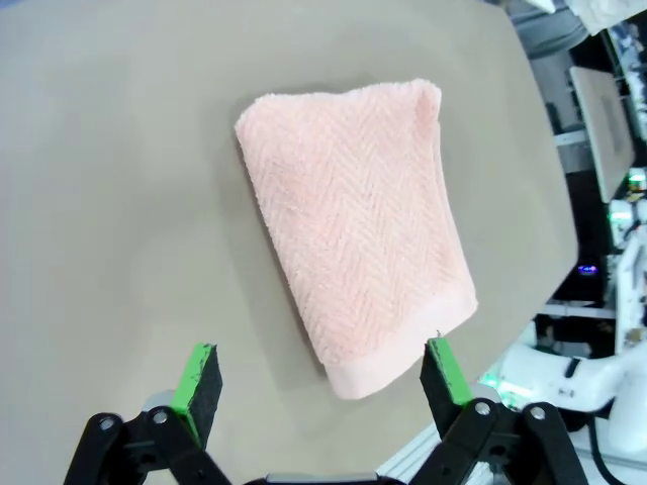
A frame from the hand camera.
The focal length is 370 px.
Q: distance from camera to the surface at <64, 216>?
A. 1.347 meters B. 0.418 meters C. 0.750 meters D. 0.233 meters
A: D. 0.233 meters
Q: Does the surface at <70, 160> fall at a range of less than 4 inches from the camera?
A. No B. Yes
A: A. No
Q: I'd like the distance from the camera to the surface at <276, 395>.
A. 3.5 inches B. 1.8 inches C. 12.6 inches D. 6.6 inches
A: C. 12.6 inches
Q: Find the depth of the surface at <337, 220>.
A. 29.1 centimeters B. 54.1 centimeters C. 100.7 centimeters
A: A. 29.1 centimeters
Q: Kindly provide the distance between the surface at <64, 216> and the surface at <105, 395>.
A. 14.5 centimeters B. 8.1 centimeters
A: A. 14.5 centimeters
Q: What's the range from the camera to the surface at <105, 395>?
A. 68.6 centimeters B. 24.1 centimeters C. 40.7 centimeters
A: B. 24.1 centimeters
